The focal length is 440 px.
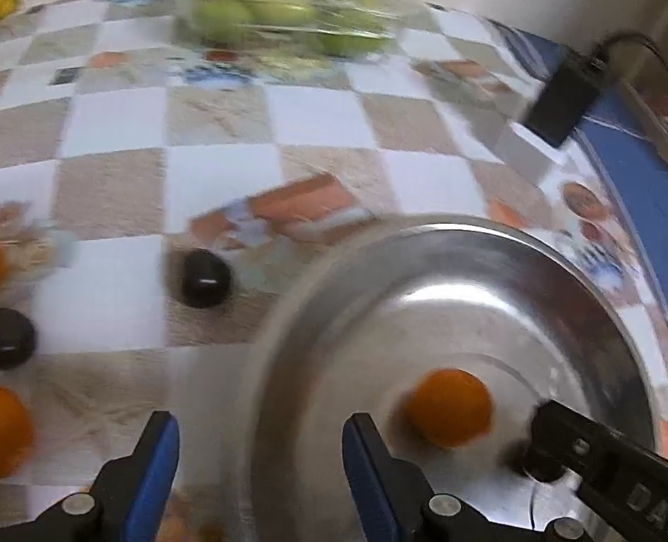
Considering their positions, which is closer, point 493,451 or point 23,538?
point 23,538

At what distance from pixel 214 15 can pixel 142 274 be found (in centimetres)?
20.9

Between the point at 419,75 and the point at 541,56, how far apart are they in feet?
0.796

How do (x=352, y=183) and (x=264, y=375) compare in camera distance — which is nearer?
(x=264, y=375)

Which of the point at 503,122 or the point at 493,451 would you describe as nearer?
the point at 493,451

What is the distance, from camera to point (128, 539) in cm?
6.1

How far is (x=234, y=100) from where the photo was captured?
27.0 cm

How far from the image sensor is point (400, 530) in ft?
0.230

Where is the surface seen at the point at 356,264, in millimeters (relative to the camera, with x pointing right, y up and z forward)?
(10, 3, 192)

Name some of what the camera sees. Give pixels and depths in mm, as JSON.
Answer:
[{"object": "orange", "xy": [450, 408], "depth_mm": 169}, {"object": "large steel bowl", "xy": [567, 291], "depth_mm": 225}]

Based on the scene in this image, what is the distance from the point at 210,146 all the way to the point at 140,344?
0.417 ft

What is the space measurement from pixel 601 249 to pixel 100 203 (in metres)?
0.345

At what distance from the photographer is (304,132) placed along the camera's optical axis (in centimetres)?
26.8

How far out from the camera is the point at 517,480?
0.189 m

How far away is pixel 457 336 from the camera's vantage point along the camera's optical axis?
21.8 centimetres

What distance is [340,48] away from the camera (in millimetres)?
312

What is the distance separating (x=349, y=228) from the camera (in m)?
0.238

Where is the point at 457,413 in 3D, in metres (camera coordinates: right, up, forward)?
(0.052, -0.057, 0.167)
